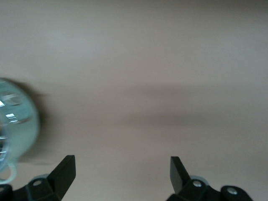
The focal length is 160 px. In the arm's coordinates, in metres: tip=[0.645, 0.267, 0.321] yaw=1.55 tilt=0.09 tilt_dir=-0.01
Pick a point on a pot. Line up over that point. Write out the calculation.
Pot: pixel (17, 121)
Spot straight below the gripper: (130, 99)
Offset right in the image ≈ -0.274 m
Offset up in the image ≈ -0.034 m
Image right, in the arm's axes = (cos(yaw), sin(yaw)) = (cos(1.55), sin(1.55)) = (0.021, 1.000)
Image up, in the arm's axes = (-sin(yaw), cos(yaw)) = (-1.000, 0.021)
Move = offset right * image right + offset up * image up = -0.274 * (0.021, 1.000) + (-0.034) * (-1.000, 0.021) = (0.028, -0.275) m
New position = tip + move = (0.645, 0.267) + (0.028, -0.275) = (0.673, -0.008) m
Length of the move = sqrt(0.028^2 + (-0.275)^2) = 0.276 m
Lined up already (within 0.02 m)? 0.276 >= 0.02, so no
